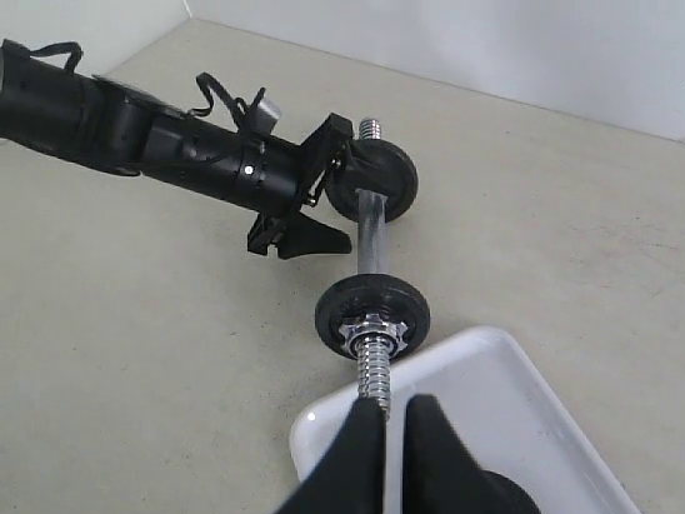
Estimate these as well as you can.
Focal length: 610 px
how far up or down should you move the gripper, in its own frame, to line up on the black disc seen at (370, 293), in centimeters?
The gripper should go 10.1 cm down.
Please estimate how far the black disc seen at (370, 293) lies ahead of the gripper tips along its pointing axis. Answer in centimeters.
32.2 cm ahead.
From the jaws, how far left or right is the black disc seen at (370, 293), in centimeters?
Should be 1.6 cm to the left.
